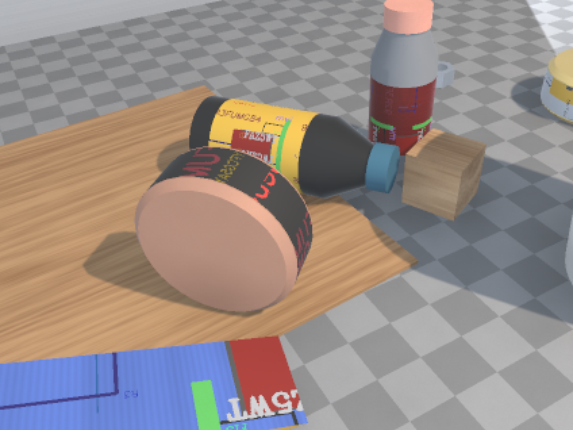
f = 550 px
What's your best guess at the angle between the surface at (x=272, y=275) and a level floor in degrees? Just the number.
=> 90
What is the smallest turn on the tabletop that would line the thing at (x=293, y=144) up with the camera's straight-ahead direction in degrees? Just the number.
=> 62
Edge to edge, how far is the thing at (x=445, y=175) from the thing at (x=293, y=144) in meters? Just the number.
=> 0.005
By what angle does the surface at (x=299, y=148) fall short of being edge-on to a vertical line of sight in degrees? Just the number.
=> 39
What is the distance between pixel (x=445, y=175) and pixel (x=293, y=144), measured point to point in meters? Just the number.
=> 0.094
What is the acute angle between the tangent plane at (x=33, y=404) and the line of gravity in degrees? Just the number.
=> 77
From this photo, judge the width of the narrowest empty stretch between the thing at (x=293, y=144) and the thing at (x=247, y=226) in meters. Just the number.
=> 0.061
